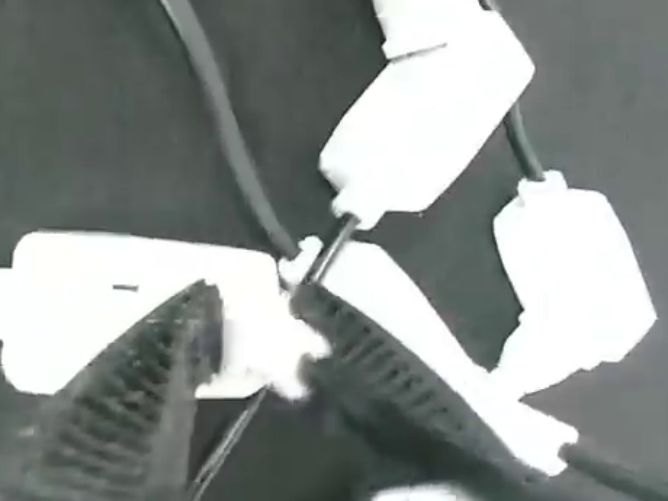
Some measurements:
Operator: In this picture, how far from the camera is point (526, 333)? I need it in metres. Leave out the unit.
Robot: 0.196
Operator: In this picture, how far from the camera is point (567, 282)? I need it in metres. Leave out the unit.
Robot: 0.183
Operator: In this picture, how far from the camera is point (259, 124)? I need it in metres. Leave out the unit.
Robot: 0.147
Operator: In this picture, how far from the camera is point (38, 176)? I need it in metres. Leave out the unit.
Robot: 0.124
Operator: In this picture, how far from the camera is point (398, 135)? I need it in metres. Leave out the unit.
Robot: 0.148
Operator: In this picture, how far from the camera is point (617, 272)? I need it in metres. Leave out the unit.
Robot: 0.182
